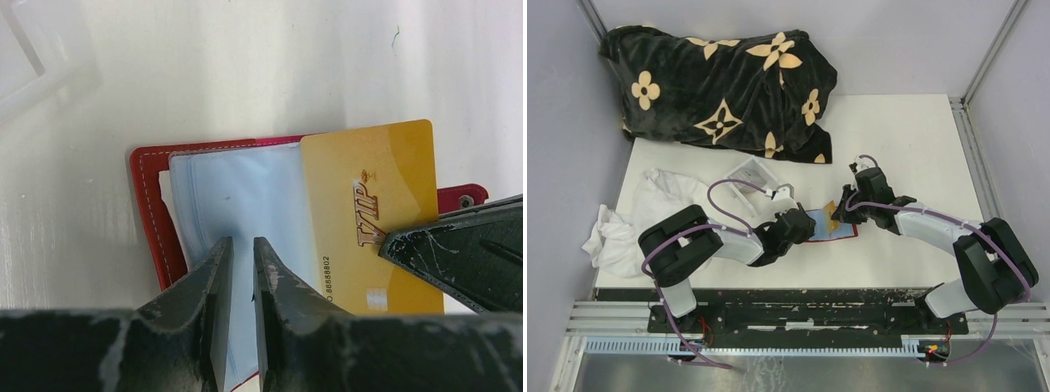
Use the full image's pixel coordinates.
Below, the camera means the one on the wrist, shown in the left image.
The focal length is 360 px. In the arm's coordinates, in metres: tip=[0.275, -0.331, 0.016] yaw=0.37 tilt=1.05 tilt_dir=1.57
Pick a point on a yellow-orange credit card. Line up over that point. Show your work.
Yellow-orange credit card: pixel (368, 207)
Going straight down, the gripper lands at: (229, 244)
Error right in the image ≈ 0.048 m
Error up in the image ≈ 0.017 m
Image right, in the arm's axes = (cos(yaw), sin(yaw)) = (cos(0.37), sin(0.37)) = (0.932, 0.362)
Image up, in the arm's axes = (-sin(yaw), cos(yaw)) = (-0.362, 0.932)
Move = error right × image right + error up × image up = 0.048 × (0.932, 0.362) + 0.017 × (-0.362, 0.932) = (0.039, 0.033) m
New position = tip + move = (0.275, -0.331) + (0.039, 0.033) = (0.314, -0.298) m
Length of the move = √(0.039² + 0.033²) = 0.051 m
Already lined up (within 0.02 m)? 0.051 ≥ 0.02, so no
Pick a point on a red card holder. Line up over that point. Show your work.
Red card holder: pixel (147, 200)
Going straight down, the gripper lands at: (229, 244)
Error right in the image ≈ -0.037 m
Error up in the image ≈ 0.019 m
Image right, in the arm's axes = (cos(yaw), sin(yaw)) = (cos(0.37), sin(0.37)) = (0.932, 0.362)
Image up, in the arm's axes = (-sin(yaw), cos(yaw)) = (-0.362, 0.932)
Move = error right × image right + error up × image up = -0.037 × (0.932, 0.362) + 0.019 × (-0.362, 0.932) = (-0.041, 0.004) m
New position = tip + move = (0.275, -0.331) + (-0.041, 0.004) = (0.234, -0.327) m
Length of the move = √((-0.041)² + 0.004²) = 0.041 m
Already lined up (within 0.02 m)? 0.041 ≥ 0.02, so no
